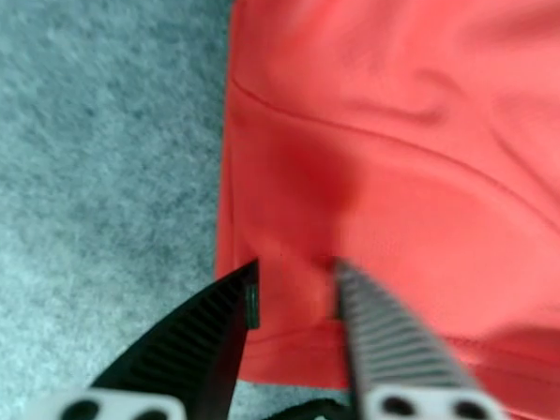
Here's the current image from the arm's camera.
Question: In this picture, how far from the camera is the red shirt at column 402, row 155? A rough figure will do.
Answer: 5 in.

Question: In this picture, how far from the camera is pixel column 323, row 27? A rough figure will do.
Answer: 4 in.

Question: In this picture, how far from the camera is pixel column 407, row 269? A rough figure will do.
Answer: 5 in.

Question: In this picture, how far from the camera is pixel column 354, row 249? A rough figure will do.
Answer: 5 in.

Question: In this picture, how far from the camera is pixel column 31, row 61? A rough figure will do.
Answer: 4 in.

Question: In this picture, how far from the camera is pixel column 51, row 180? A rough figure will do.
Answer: 5 in.

